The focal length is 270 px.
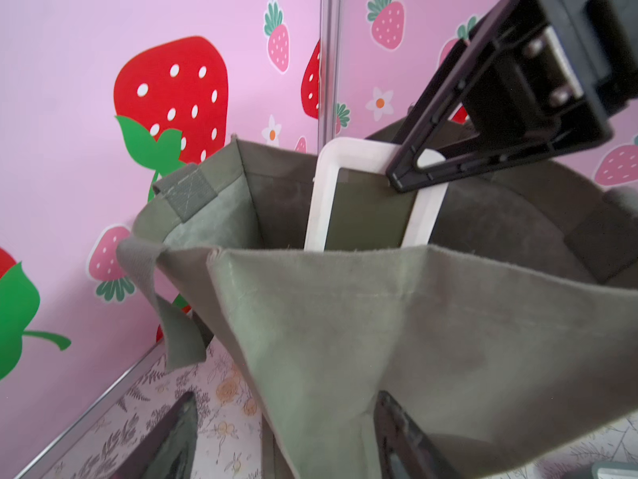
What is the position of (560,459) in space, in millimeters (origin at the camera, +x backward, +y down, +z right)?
(-300, 213, 247)

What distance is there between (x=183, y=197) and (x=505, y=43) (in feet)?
0.680

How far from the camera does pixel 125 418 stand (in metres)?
0.309

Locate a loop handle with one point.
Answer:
[181, 331]

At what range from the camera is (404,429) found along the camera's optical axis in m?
0.075

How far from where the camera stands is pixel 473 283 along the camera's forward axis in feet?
0.422

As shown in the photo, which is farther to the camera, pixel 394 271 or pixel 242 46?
pixel 242 46

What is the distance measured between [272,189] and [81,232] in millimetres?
217

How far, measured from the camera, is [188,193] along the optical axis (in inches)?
8.19

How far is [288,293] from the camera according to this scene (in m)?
0.142

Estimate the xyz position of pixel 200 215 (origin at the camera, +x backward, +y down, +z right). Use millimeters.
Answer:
(-222, -19, -103)

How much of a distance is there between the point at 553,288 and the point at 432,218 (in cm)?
5.5

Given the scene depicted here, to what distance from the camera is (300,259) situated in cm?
12.9

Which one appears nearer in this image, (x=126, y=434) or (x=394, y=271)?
(x=394, y=271)

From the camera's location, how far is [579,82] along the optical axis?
0.115 m

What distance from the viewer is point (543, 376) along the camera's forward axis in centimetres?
15.1

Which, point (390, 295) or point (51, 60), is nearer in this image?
point (390, 295)

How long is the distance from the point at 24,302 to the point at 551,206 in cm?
45.8
